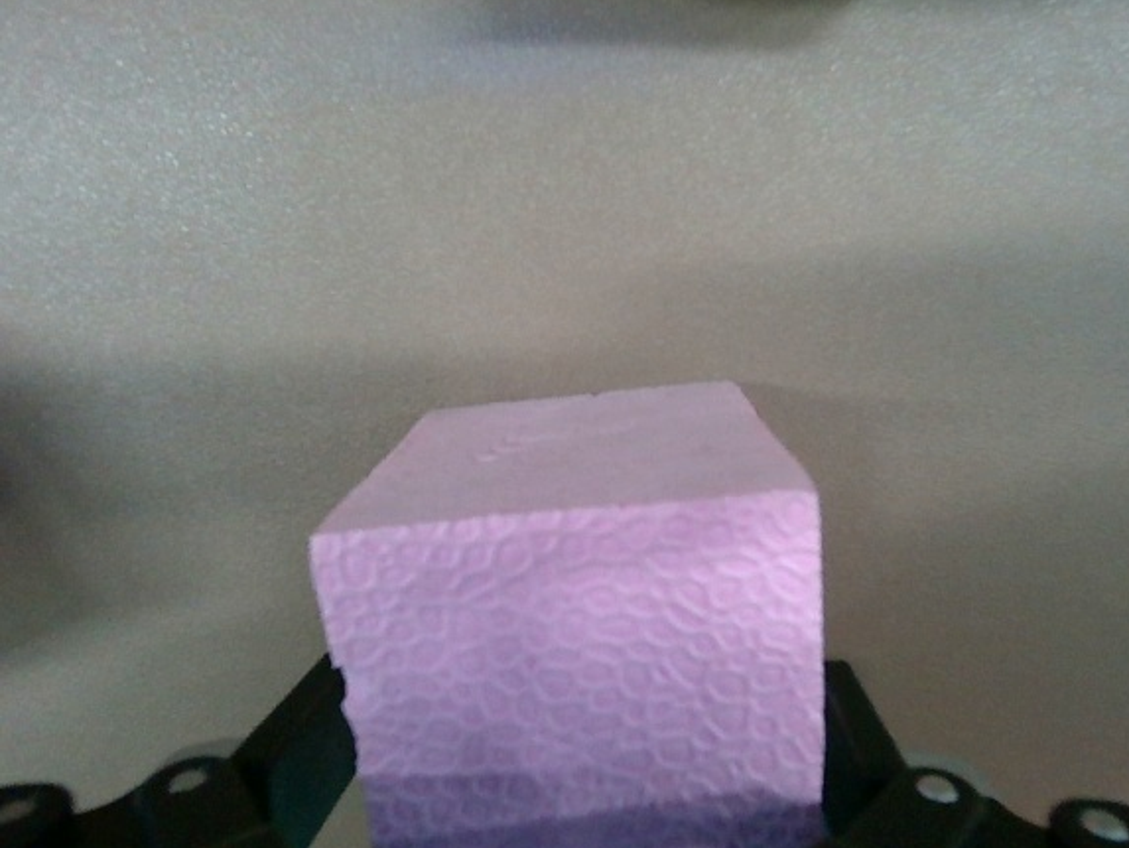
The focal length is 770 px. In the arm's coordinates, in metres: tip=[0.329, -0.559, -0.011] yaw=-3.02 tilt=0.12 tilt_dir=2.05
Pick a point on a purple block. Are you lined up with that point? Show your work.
Purple block: at (572, 598)
Spot straight below the gripper: (588, 699)
Offset right in the image ≈ 0.002 m
Offset up in the image ≈ 0.054 m
Image right, in the arm's axes = (cos(yaw), sin(yaw)) = (cos(-3.02), sin(-3.02)) = (-0.993, -0.121)
Image up, in the arm's axes = (-sin(yaw), cos(yaw)) = (0.121, -0.993)
Move = offset right · image right + offset up · image up = 0.002 · (-0.993, -0.121) + 0.054 · (0.121, -0.993) = (0.005, -0.054) m
Goal = tip + move = (0.329, -0.559) + (0.005, -0.054) = (0.334, -0.613) m
Distance to move = √(0.005² + (-0.054)²) = 0.054 m
Lined up (within 0.02 m)? 0.054 ≥ 0.02, so no
